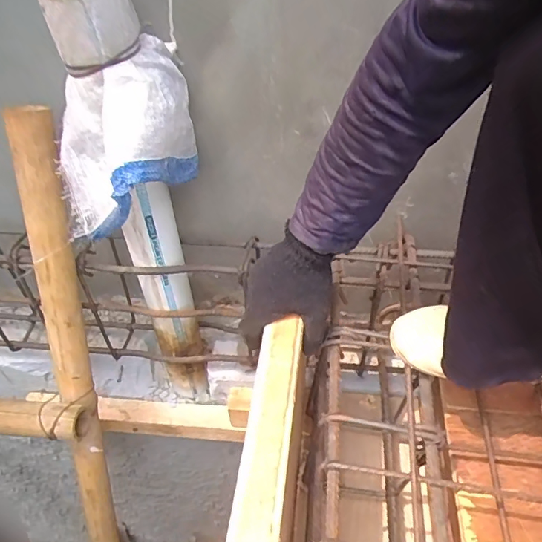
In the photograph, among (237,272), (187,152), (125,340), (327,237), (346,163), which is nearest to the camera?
(346,163)

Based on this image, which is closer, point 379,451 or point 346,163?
point 346,163

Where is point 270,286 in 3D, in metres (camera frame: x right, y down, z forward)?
(-0.001, 0.018, 0.534)

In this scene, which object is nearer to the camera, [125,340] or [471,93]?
[471,93]

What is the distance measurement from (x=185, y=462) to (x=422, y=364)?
84.8 centimetres

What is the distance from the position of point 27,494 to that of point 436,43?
1803mm

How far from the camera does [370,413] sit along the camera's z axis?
813mm

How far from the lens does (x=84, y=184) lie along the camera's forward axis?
0.556 m

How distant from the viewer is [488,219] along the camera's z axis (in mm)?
352

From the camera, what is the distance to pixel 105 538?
962 millimetres

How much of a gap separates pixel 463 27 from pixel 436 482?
1.326 ft

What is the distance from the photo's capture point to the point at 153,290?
0.724 metres

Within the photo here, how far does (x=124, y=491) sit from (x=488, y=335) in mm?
1329

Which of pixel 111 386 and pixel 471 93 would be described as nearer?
pixel 471 93

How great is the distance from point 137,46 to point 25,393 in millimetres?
808

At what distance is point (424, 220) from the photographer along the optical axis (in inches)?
28.64

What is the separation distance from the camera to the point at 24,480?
147.8 cm

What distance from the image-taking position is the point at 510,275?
0.380 metres

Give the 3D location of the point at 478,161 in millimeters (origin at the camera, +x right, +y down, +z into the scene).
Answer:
(150, -79, 337)

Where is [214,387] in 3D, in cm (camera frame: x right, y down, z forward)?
(-10.9, 22.3, 88.3)

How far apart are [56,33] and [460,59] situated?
0.395 metres

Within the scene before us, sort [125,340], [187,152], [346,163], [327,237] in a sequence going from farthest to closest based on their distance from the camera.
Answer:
[125,340] → [187,152] → [327,237] → [346,163]

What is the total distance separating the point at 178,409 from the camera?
924 millimetres
